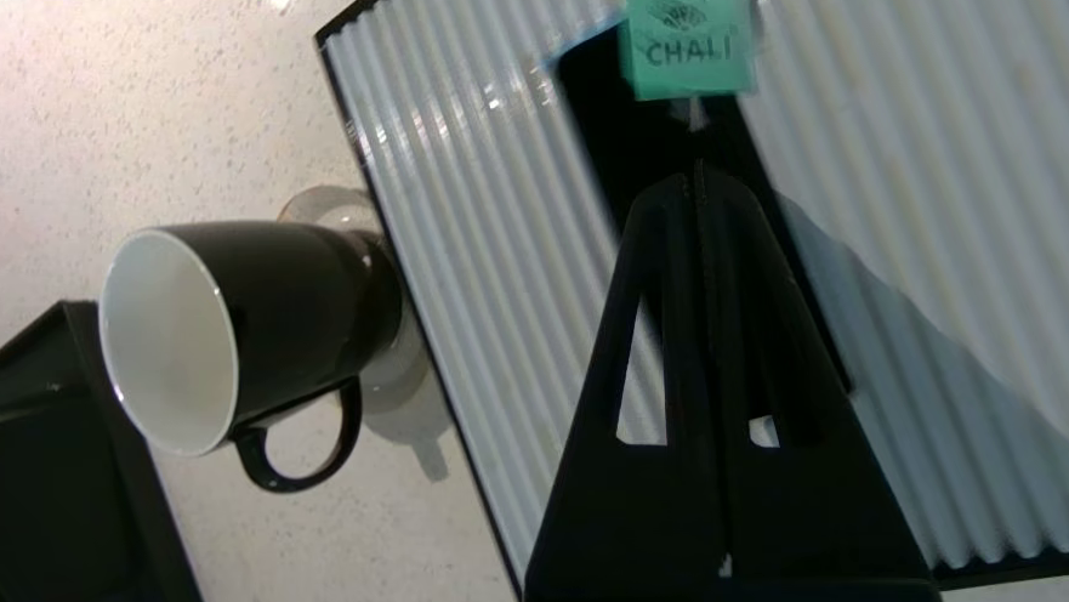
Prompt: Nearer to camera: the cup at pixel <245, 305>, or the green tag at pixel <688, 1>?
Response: the green tag

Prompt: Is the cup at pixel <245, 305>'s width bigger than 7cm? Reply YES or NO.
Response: YES

